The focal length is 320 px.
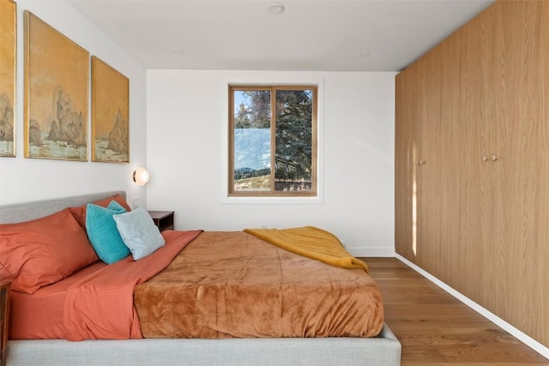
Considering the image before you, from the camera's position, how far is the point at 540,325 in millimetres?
2068

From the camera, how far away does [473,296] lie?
2717 millimetres

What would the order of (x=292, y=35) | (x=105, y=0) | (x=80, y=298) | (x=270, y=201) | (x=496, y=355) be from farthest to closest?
(x=270, y=201) > (x=292, y=35) > (x=105, y=0) > (x=496, y=355) > (x=80, y=298)

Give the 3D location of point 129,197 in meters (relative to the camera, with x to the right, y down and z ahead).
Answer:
(-1.69, 0.17, 3.75)

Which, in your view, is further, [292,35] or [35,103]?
[292,35]

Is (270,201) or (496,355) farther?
(270,201)

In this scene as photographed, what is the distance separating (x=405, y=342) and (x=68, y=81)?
316 cm

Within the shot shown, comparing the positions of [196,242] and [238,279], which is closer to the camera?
[238,279]

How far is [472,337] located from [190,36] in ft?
11.5

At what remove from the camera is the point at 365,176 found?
4.36 meters

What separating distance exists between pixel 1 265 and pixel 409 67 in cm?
422

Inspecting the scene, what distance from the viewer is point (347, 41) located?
3.33 metres

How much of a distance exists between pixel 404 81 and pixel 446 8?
1.43 m

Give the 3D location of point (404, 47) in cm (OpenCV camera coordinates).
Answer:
(140, -146, 349)

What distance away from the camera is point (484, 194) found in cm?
260

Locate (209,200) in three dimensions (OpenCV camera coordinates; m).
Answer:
(-0.87, 0.23, 4.32)

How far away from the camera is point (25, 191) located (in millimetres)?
2137

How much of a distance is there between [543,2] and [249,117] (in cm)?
320

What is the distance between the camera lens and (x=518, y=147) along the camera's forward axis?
7.36 feet

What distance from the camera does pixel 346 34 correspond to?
125 inches

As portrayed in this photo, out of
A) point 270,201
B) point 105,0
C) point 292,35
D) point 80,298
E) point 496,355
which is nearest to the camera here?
point 80,298

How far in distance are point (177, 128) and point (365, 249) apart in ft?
9.83

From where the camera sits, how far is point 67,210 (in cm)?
234
